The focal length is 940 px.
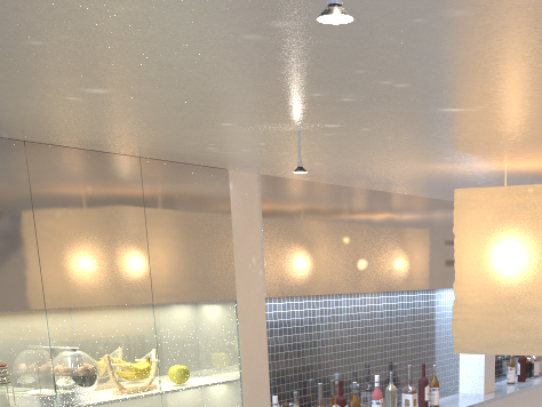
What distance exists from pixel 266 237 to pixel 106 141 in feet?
2.63

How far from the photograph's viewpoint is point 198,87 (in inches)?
63.4

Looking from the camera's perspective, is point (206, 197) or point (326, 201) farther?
point (326, 201)

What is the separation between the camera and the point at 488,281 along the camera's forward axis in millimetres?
2559

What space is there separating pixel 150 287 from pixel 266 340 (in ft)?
1.73

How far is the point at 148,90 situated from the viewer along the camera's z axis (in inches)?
64.7

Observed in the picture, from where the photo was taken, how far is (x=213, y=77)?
153 centimetres

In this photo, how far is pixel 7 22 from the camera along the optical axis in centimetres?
123

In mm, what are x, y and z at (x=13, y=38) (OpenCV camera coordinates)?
(-293, -169, 1311)

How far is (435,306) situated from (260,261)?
1.47 m

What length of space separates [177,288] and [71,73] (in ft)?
3.69

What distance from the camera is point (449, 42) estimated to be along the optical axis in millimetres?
1297

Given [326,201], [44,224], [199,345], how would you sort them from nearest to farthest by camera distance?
[44,224] < [199,345] < [326,201]

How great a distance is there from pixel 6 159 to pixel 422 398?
85.5 inches

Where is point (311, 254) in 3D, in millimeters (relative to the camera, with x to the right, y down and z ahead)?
(123, 148, 3133)

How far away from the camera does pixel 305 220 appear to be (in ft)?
10.2

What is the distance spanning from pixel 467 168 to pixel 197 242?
30.0 inches

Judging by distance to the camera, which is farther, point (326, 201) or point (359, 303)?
point (359, 303)

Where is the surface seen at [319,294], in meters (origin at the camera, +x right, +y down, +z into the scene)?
(0.15, 0.27, 3.16)

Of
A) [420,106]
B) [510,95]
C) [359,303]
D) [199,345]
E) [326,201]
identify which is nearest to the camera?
[510,95]

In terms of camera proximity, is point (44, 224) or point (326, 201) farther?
point (326, 201)

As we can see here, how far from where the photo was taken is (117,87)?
5.31 ft

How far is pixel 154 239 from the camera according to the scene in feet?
8.30
